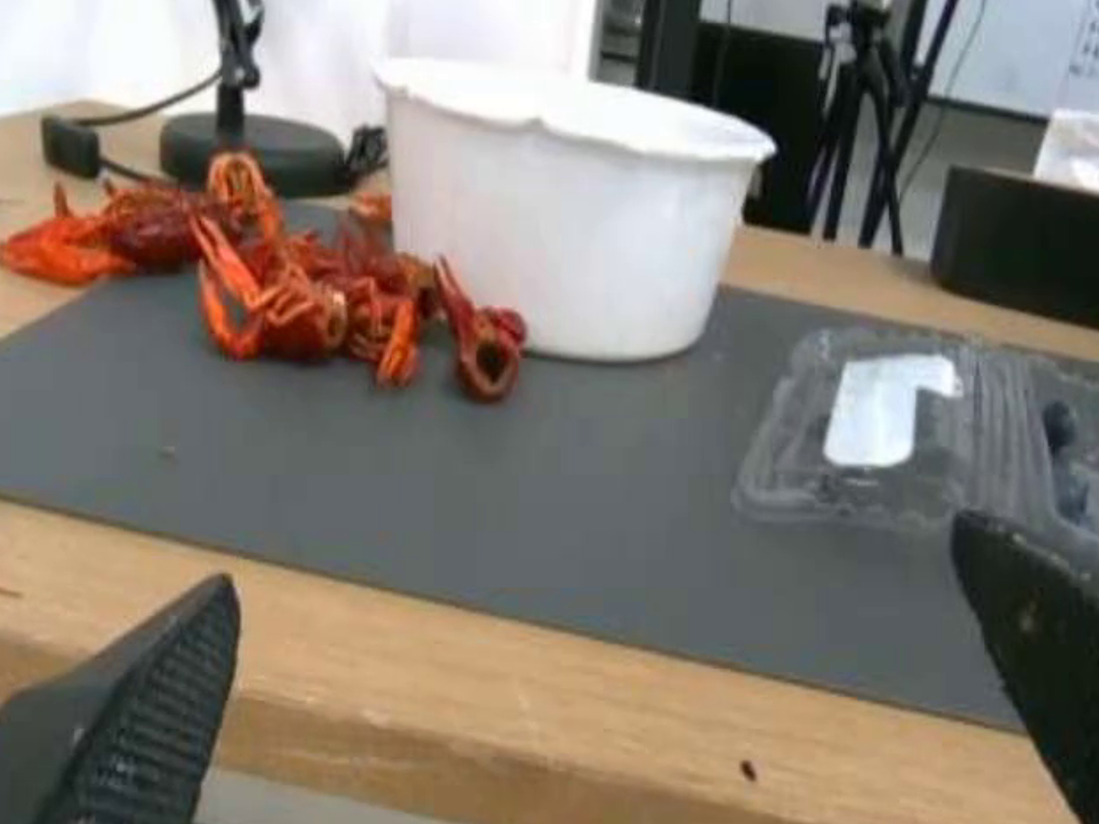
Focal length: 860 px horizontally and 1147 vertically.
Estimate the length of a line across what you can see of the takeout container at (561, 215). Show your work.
True size ≈ 18.0 cm
Opposite edges: (391, 180), (726, 249)
Size in pixels = sqrt((726 - 391)^2 + (249 - 180)^2) = 342 px
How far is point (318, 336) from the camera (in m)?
0.393
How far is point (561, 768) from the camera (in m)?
0.225
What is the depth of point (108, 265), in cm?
45.1
